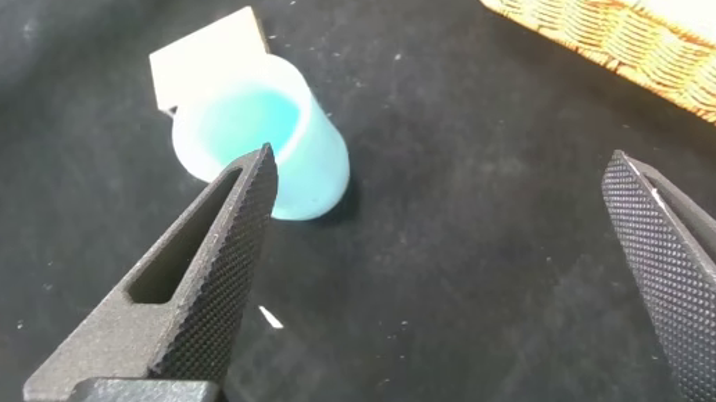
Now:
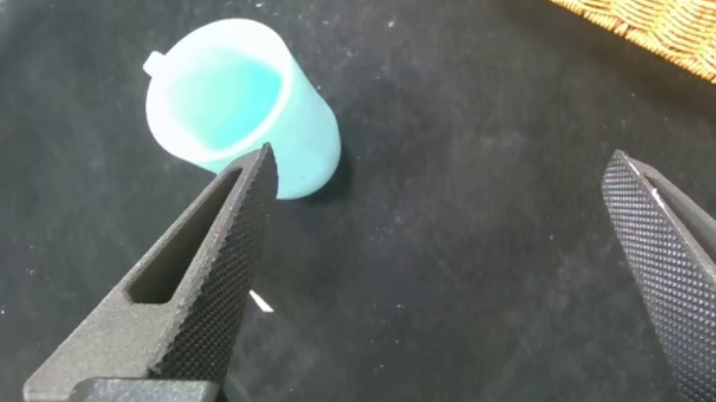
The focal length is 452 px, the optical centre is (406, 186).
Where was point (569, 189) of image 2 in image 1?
[565, 213]
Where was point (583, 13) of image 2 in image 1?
[577, 49]
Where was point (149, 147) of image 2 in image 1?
[166, 168]
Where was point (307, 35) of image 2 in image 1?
[318, 65]
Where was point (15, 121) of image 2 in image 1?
[37, 142]
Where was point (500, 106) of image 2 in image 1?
[500, 134]
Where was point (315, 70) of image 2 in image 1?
[326, 98]
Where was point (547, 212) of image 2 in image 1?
[544, 235]
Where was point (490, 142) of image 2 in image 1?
[491, 168]
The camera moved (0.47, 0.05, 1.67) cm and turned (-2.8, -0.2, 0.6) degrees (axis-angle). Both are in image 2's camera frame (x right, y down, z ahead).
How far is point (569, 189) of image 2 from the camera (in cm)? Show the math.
In image 1: (565, 213)
Lens distortion: small
With the camera's turn undone = (565, 213) rotated by (2.8, 0.2, -0.6) degrees = (567, 189)
Disparity in x = 567 - 569 = -2 px, too small to triangulate
Estimated depth ≈ 26.1 cm
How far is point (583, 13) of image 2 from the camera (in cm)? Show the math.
In image 1: (577, 49)
Lens distortion: small
With the camera's turn undone = (577, 49) rotated by (2.8, 0.2, -0.6) degrees = (580, 22)
Disparity in y = 22 - 13 = 9 px, too small to triangulate
Estimated depth ≈ 29.1 cm
